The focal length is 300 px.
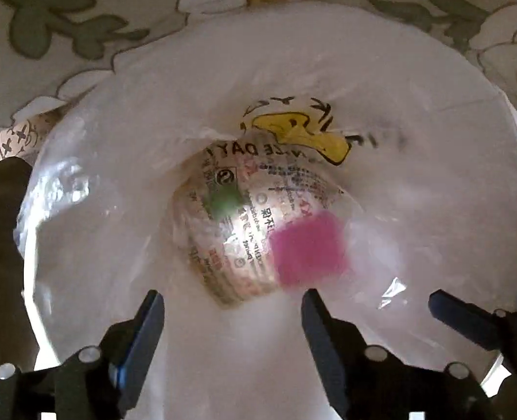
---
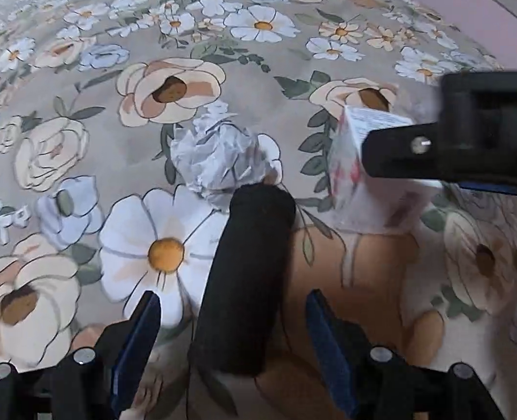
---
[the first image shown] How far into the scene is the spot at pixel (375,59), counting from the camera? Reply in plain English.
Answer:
It's about 4.4 inches away.
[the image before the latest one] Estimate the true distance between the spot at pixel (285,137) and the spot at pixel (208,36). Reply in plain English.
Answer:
Around 8.5 inches, point to point.
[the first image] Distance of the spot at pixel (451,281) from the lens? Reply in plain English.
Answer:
It's roughly 6.7 inches from the lens.
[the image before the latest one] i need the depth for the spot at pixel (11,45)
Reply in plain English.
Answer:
It's 1.3 inches away.
